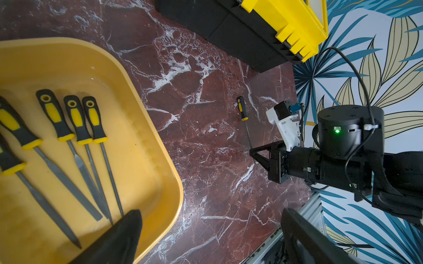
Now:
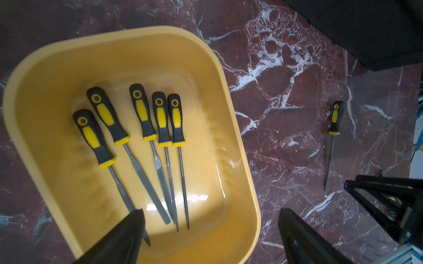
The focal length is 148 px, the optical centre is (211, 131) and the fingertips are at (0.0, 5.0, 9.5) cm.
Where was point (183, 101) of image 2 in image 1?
[100, 102]
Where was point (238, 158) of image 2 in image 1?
[157, 146]
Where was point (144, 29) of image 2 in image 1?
[40, 39]
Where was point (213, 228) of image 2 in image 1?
[150, 212]
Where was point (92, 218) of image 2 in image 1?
out of view
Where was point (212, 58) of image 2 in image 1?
[114, 61]
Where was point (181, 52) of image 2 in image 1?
[87, 59]
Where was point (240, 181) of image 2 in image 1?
[164, 166]
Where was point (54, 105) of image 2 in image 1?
out of view
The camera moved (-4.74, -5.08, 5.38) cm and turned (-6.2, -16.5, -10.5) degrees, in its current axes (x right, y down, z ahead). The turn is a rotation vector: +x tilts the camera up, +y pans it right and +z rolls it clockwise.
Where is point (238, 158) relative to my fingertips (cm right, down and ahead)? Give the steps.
Match in image 1: (157, 146)
Lens distortion: small
Without the rotation = (157, 146) rotated by (6.2, 16.5, 10.5) degrees = (201, 124)
Parallax in x = 201 − 238 = -37 px
Pixels from centre = 201 − 211 = -10 px
Depth = (focal length × move right − pixels from centre × move ahead) / parallax = (148 × (-4.74) − (-10) × 5.38) / (-37) = (-701.52 − (-53.8)) / (-37) = -647.72 / (-37) = 17.5 cm
Right of the camera ≈ 3.2 cm
Down from the camera ≈ 3.0 cm
From the fingertips = (right, down, depth) − fingertips = (3.2, 3.0, 17.5) − (0.0, 5.0, 9.5) = (3.2, -2.0, 8.0) cm
Would the fingertips close on that exact spot? no
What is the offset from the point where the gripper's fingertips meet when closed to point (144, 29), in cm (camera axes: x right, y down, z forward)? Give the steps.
Match in image 1: (40, 39)
Lens distortion: small
Without the rotation = (40, 39) rotated by (6.2, 16.5, 10.5) degrees = (124, 17)
Parallax in x = 124 − 144 = -20 px
Pixels from centre = 124 − 211 = -87 px
Depth = (focal length × move right − pixels from centre × move ahead) / parallax = (148 × (-4.74) − (-87) × 5.38) / (-20) = (-701.52 − (-468.06)) / (-20) = -233.46 / (-20) = 11.7 cm
Right of the camera ≈ -5.3 cm
Down from the camera ≈ -7.6 cm
From the fingertips = (right, down, depth) − fingertips = (-5.3, -7.6, 11.7) − (0.0, 5.0, 9.5) = (-5.3, -12.6, 2.2) cm
Would the fingertips close on that exact spot? no
